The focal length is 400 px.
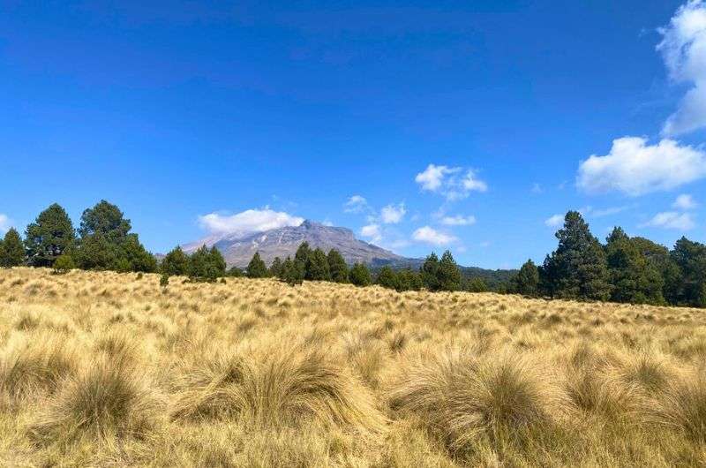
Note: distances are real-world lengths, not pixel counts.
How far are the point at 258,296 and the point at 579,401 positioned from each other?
751 inches

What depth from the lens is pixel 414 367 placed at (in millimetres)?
5516

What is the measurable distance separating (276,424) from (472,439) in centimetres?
194

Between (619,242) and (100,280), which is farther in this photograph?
(619,242)

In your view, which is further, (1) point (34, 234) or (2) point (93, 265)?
(1) point (34, 234)

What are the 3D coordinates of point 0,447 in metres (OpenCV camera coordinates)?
(-3.10, 1.88, 3.52)

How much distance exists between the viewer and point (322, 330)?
9047 millimetres

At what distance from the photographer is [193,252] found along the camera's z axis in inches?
1623

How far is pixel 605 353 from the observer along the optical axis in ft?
23.9

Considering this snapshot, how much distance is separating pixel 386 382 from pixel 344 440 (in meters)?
1.90

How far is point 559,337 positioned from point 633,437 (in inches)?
309

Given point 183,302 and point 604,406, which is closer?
point 604,406

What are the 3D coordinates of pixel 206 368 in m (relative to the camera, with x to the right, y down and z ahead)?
(-1.90, 1.74, 5.17)

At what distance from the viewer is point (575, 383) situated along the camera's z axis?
192 inches

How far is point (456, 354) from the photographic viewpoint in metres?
5.38

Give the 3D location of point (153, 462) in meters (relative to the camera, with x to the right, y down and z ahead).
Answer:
(-1.66, 1.90, 3.33)

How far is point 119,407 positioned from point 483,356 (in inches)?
175

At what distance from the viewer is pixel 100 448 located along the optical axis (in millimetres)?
3564

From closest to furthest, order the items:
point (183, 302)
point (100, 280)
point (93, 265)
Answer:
point (183, 302) < point (100, 280) < point (93, 265)

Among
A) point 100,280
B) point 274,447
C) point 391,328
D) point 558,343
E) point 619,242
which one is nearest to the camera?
point 274,447

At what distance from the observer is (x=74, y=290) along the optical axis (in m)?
20.5

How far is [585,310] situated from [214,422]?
26.3m

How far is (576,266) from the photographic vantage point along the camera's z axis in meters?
53.9
